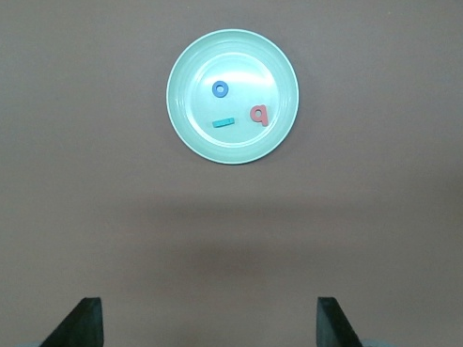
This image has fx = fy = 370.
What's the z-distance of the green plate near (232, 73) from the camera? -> roughly 556 millimeters
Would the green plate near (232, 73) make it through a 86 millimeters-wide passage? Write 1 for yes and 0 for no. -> 0
